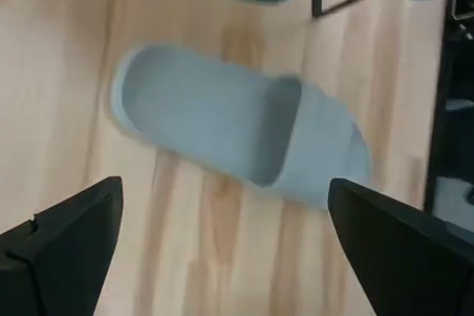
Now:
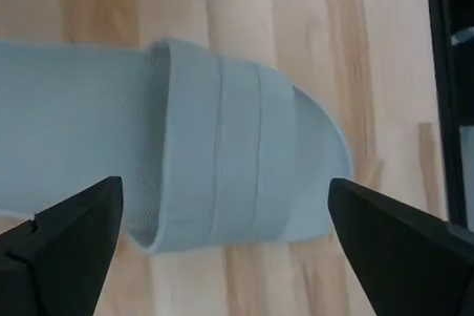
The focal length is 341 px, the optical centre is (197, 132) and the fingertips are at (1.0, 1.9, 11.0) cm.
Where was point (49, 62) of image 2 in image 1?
[217, 73]
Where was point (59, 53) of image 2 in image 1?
[222, 68]
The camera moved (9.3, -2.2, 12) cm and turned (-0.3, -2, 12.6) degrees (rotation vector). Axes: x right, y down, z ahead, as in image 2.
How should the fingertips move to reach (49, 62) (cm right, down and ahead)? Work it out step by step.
Same point in image 1: (217, 73)
Lens distortion: small
With the camera's turn undone = (217, 73) rotated by (0.3, 2, -12.6) degrees = (215, 67)
Parallax in x = 215 - 49 = 166 px
Pixels from centre = 215 - 197 = 18 px
Depth = (focal length · move right - pixels from centre · move ahead) / parallax = (341 · 9.3 - 18 · 12) / 166 = (3171.3 - 216) / 166 = 2955.3 / 166 = 17.8 cm
Right of the camera = (x - centre x) · depth / focal length = (49 - 197) · 17.8 / 341 = -7.7 cm
Down from the camera = (y - centre y) · depth / focal length = (62 - 132) · 17.8 / 341 = -3.7 cm
Offset = (right, down, depth) - fingertips = (-7.7, -3.7, 17.8) - (1.0, 1.9, 11.0) = (-8.7, -5.6, 6.8) cm
Would closing now pinch that exact spot? no
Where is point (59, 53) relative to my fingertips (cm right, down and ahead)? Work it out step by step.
Same point in image 1: (222, 68)
Lens distortion: small
With the camera's turn undone = (222, 68) rotated by (0.3, 2, -12.6) degrees = (219, 61)
Parallax in x = 219 - 59 = 160 px
Pixels from centre = 219 - 197 = 22 px
Depth = (focal length · move right - pixels from centre · move ahead) / parallax = (341 · 9.3 - 22 · 12) / 160 = (3171.3 - 264) / 160 = 2907.3 / 160 = 18.2 cm
Right of the camera = (x - centre x) · depth / focal length = (59 - 197) · 18.2 / 341 = -7.4 cm
Down from the camera = (y - centre y) · depth / focal length = (53 - 132) · 18.2 / 341 = -4.2 cm
Offset = (right, down, depth) - fingertips = (-7.4, -4.2, 18.2) - (1.0, 1.9, 11.0) = (-8.4, -6.1, 7.2) cm
Would closing now pinch that exact spot? no
